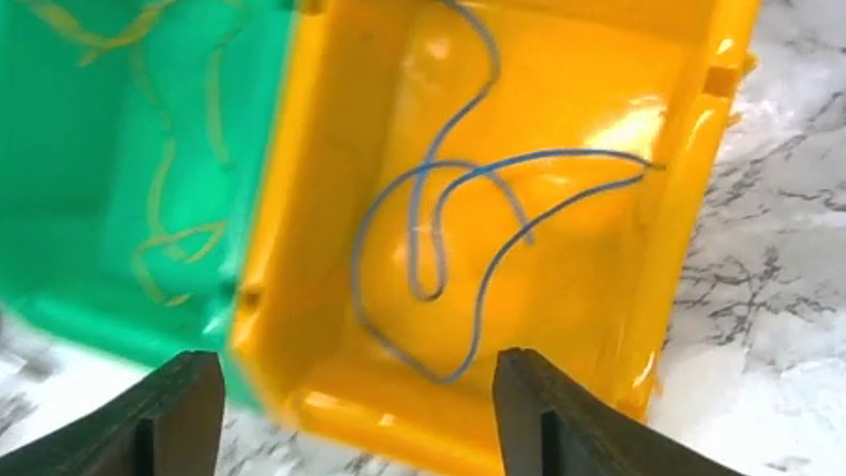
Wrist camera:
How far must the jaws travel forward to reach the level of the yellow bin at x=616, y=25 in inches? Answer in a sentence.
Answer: The axial distance from the jaws to the yellow bin at x=616, y=25 is 6 inches.
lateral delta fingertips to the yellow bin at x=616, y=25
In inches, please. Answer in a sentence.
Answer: The lateral move that lines the hand up with the yellow bin at x=616, y=25 is 3 inches right.
